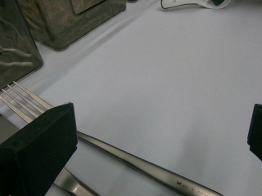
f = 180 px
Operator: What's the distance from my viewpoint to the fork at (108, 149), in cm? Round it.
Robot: 15 centimeters
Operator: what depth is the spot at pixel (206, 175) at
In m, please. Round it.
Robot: 0.13 meters
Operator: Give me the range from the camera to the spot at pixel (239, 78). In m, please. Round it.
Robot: 0.20 meters
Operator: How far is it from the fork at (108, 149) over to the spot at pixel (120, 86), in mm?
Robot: 71 millimeters
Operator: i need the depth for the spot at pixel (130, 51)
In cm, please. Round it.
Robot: 23 centimeters
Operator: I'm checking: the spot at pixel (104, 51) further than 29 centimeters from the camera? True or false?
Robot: False
